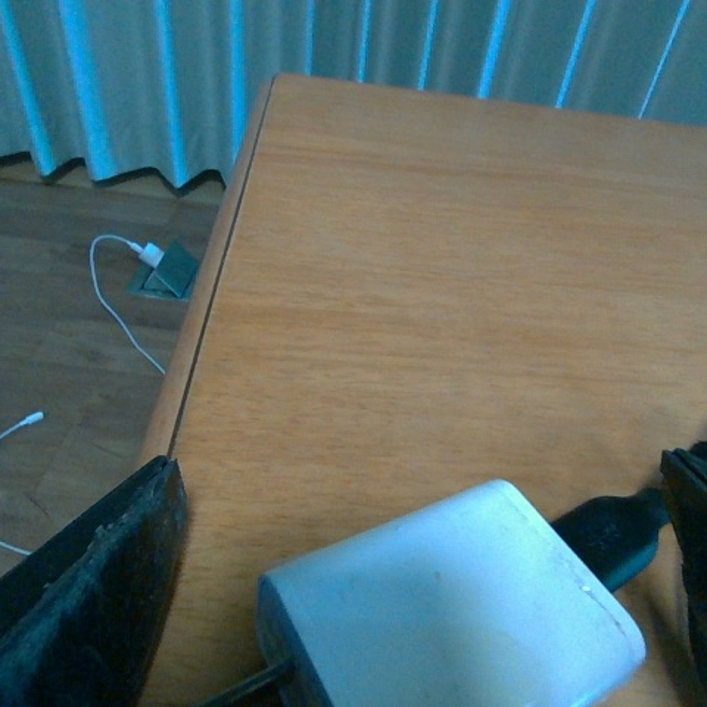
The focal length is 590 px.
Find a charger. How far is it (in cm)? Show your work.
Position in the image: (448, 610)
Edges: (258, 594), (610, 594)
Size in pixels = 610 - 258 = 352 px
Physical size: about 5.7 cm
Depth = focal length * physical size / size in pixels = 590 * 5.7 / 352 = 9.6 cm
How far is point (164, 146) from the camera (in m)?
1.236
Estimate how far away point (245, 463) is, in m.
0.132
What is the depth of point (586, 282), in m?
0.221
